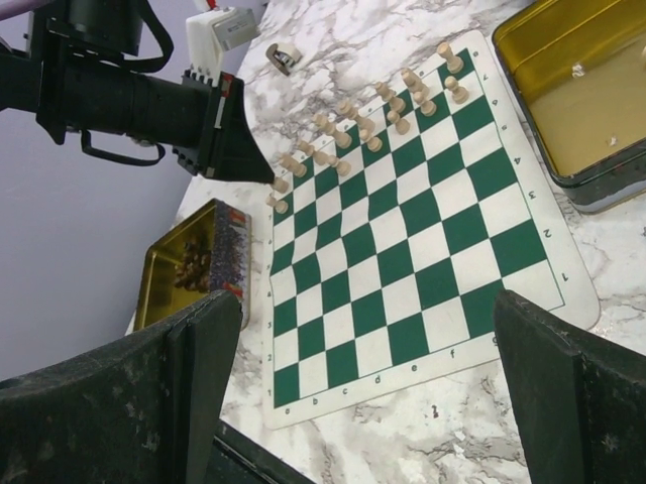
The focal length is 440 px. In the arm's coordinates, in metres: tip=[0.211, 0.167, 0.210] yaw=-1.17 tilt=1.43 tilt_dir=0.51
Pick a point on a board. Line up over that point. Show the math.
Board: at (405, 237)
Spot straight below the gripper: (553, 391)
Error right in the picture ≈ -0.107 m
Error up in the picture ≈ 0.152 m
Picture right, in the arm's axes = (cos(yaw), sin(yaw)) = (cos(-1.17), sin(-1.17)) = (0.390, -0.921)
Picture up, in the arm's axes = (-sin(yaw), cos(yaw)) = (0.921, 0.390)
Move = error right × picture right + error up × picture up = -0.107 × (0.390, -0.921) + 0.152 × (0.921, 0.390) = (0.098, 0.158) m
New position = tip + move = (0.211, 0.167) + (0.098, 0.158) = (0.309, 0.325) m
Length of the move = √(0.098² + 0.158²) = 0.186 m
Already lined up (within 0.02 m)? 0.186 ≥ 0.02, so no
